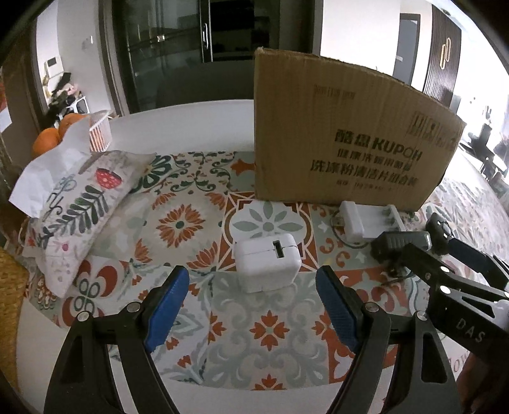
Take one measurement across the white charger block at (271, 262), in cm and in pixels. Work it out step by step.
Real size ≈ 4.3 cm
Edge pixels: (236, 269), (300, 257)
Size in the image = √((300 - 236)² + (269 - 257)²) = 65 px
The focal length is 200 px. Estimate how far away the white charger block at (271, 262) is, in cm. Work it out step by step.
Distance from the camera = focal length × real size / size in the image = 200 × 4.3 / 65 = 13.2 cm
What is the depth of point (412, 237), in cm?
14.7
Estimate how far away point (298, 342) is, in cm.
12.4
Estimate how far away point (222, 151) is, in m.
0.288
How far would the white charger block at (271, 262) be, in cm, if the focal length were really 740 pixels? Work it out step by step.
Distance from the camera = focal length × real size / size in the image = 740 × 4.3 / 65 = 49.0 cm
